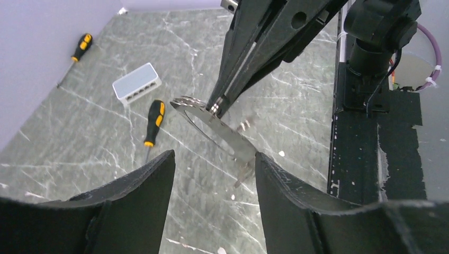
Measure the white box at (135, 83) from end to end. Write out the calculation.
True size ≈ 10.2 cm
Edges: (116, 95), (156, 72)
Size in the image = √((156 − 116)² + (95 − 72)²) = 46 px
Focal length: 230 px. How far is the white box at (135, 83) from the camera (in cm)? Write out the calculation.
Distance from the camera = focal length × true size ÷ size in the image = 230 × 10.2 ÷ 46 = 51.0 cm
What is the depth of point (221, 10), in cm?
64.7
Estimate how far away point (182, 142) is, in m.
0.434
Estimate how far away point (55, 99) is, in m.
0.593
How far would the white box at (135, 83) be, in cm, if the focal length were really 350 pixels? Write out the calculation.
Distance from the camera = focal length × true size ÷ size in the image = 350 × 10.2 ÷ 46 = 77.6 cm
